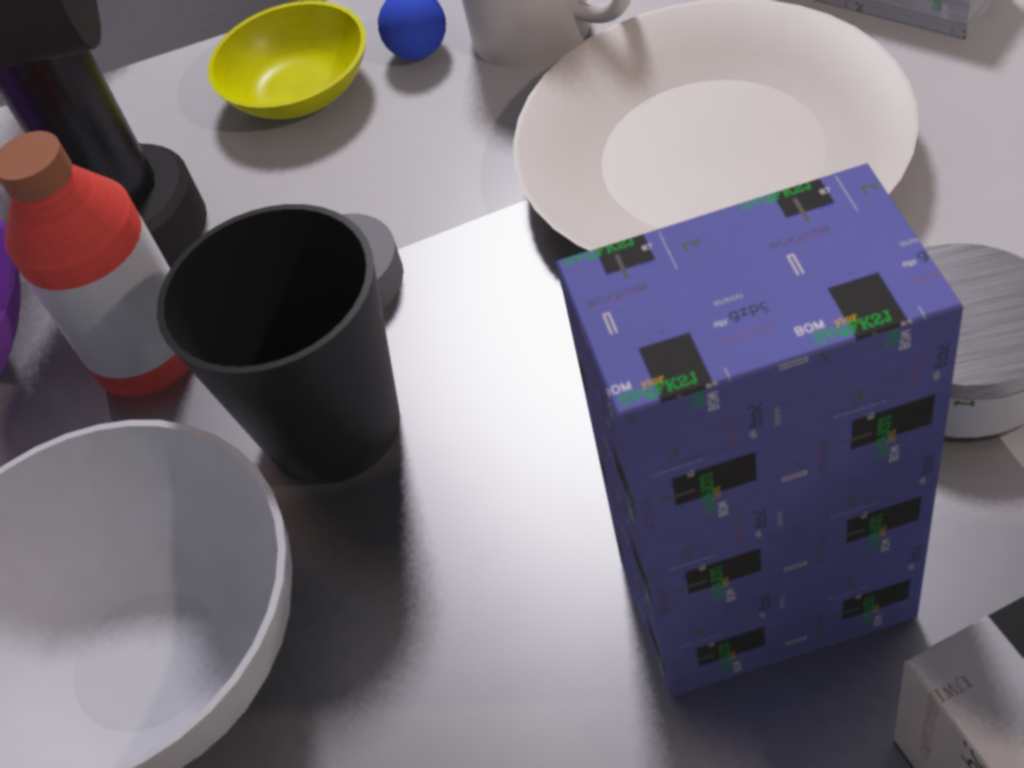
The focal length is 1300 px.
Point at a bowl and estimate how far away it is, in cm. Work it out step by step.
Position in the image: (288, 59)
Opposite edges: (210, 83), (365, 39)
Size in the image = sqrt((365 - 210)^2 + (83 - 39)^2) = 161 px
True size ≈ 9.2 cm
Distance from the camera = focal length * true size / size in the image = 1300 * 9.2 / 161 = 74.3 cm
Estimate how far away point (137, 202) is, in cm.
67.4
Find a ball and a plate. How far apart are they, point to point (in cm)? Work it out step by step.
Ball: at (412, 27), depth ≈ 73.7 cm
Plate: at (707, 116), depth ≈ 68.5 cm
Difference across the image ≈ 17.0 cm
Depth difference = 73.7 - 68.5 = 5.2 cm
Distance = sqrt(difference across the image^2 + depth difference^2) = sqrt(17.0^2 + 5.2^2) = 17.8 cm
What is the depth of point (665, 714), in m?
0.494
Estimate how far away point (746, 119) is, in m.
0.679
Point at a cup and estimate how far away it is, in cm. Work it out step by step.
Position in the image: (277, 312)
Opposite edges: (212, 229), (396, 435)
Size in the image = sqrt((396 - 212)^2 + (435 - 229)^2) = 276 px
True size ≈ 12.2 cm
Distance from the camera = focal length * true size / size in the image = 1300 * 12.2 / 276 = 57.5 cm
